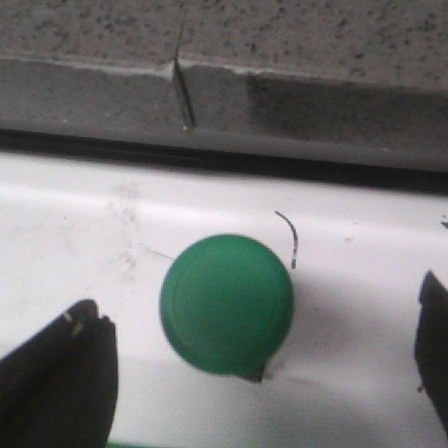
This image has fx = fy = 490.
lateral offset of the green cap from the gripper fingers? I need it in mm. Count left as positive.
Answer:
10
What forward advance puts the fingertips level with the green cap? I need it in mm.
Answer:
20
